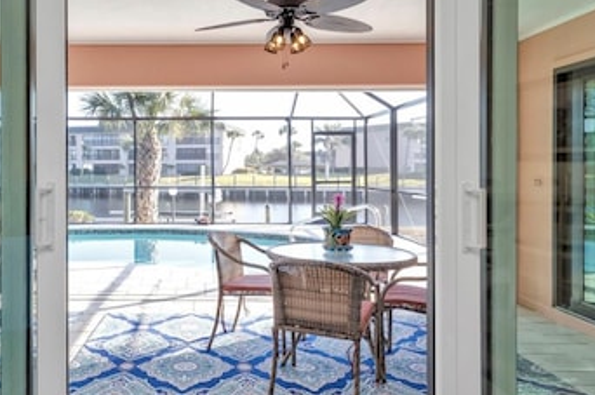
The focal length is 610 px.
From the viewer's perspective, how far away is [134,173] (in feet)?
32.1

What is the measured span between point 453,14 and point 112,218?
27.3ft

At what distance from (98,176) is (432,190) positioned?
27.0 ft

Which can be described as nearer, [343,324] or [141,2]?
[343,324]

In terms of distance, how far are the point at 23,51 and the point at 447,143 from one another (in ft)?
5.35

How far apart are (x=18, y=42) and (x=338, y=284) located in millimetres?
1844

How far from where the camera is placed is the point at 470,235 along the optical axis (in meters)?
2.41

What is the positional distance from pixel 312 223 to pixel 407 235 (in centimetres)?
149

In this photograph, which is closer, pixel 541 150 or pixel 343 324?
pixel 541 150

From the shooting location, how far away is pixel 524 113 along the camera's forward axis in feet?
8.14

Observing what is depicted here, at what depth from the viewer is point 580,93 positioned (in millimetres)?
2544

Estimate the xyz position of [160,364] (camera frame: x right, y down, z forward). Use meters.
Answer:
(-0.87, 1.06, 3.78)

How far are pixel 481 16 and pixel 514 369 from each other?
1.33 meters

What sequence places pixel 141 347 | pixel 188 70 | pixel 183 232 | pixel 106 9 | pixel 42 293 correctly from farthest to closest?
pixel 183 232 → pixel 188 70 → pixel 106 9 → pixel 141 347 → pixel 42 293

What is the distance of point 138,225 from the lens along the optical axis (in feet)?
32.0

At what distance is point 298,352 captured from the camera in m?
4.16

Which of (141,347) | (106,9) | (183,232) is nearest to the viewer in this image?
(141,347)

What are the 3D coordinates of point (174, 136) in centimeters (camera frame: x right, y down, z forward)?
(-201, -99, 978)

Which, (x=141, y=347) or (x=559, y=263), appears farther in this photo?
(x=141, y=347)

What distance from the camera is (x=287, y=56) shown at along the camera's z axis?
250 inches

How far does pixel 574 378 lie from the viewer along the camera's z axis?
101 inches

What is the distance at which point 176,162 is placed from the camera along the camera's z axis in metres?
9.93

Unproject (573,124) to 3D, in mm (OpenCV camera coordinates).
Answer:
(1026, -277, 2539)
